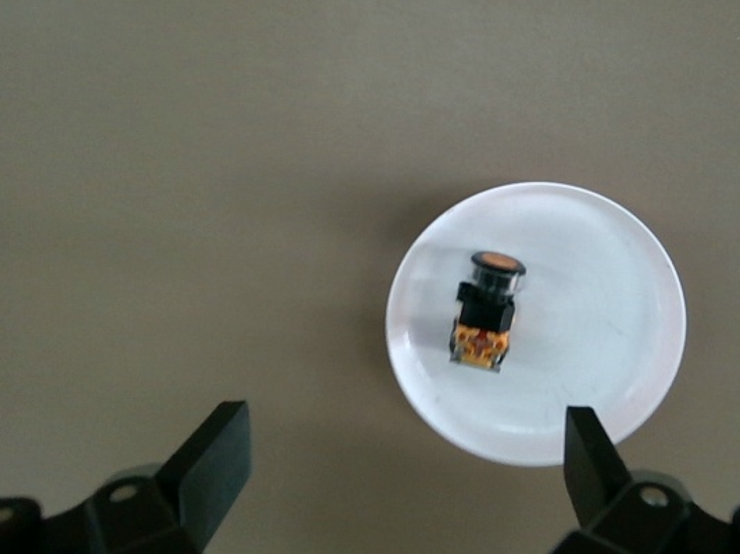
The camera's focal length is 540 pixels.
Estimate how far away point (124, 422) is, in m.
0.38
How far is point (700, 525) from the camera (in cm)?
10.3
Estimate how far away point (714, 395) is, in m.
0.35
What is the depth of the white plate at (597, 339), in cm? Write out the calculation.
Actual size ~ 18.6 cm
Edges: (396, 376), (674, 268)
Apparent size = sqrt((674 - 396)**2 + (376 - 268)**2) = 298 px
Depth = focal length * actual size / apparent size = 540 * 18.6 / 298 = 33.7 cm
